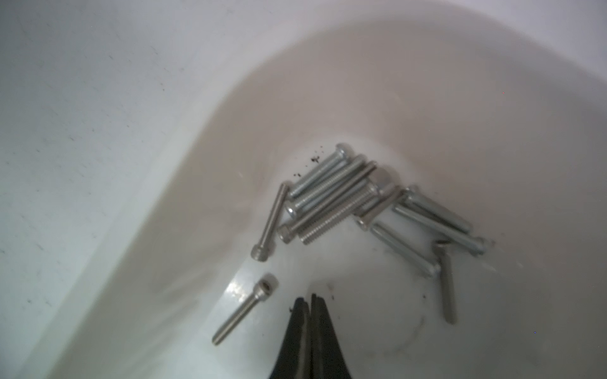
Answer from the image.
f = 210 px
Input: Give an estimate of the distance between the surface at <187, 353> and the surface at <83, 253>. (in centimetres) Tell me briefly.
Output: Somewhere around 7.3 centimeters.
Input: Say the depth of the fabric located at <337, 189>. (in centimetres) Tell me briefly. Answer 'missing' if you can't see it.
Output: missing
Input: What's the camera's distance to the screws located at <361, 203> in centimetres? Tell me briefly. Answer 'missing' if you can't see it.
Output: It's about 10.1 centimeters away.
